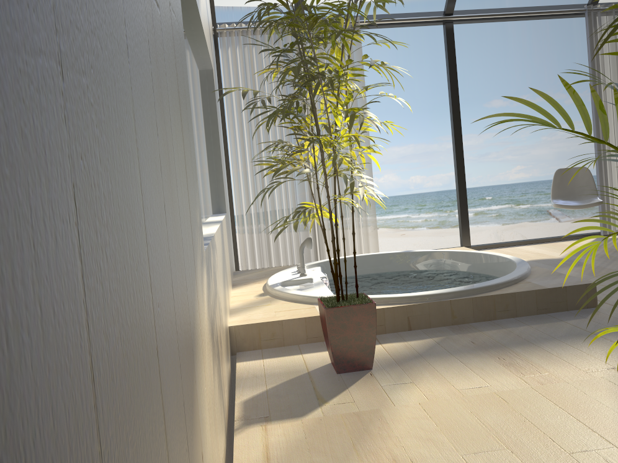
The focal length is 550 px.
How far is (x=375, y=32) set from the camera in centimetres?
1483

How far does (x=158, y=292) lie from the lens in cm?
71

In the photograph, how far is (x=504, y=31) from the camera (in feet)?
47.6

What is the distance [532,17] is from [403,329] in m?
3.61

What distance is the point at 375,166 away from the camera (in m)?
15.2

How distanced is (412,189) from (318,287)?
12371 mm

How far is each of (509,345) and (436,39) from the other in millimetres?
13965

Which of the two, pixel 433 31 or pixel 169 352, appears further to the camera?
pixel 433 31

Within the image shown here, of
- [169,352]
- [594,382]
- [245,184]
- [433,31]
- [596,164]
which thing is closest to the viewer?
[169,352]

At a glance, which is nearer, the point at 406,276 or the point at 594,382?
the point at 594,382

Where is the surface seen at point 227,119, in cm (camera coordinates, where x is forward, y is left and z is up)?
(451, 68, 93)

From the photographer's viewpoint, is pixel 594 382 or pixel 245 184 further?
pixel 245 184

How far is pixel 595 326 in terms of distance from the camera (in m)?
2.46

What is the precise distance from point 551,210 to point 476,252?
12247mm

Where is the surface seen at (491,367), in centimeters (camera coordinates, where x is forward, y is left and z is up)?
(209, -68, -51)

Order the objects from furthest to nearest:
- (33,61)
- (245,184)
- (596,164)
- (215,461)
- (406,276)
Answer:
(596,164) > (245,184) > (406,276) > (215,461) > (33,61)

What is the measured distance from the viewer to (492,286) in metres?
2.78

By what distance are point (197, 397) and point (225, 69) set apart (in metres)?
3.83

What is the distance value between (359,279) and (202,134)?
179cm

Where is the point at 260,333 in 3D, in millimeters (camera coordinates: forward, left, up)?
(2567, 222, -468)

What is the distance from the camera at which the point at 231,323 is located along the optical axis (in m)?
2.60

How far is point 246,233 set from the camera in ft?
15.1

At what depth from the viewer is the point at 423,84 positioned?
14.9 m
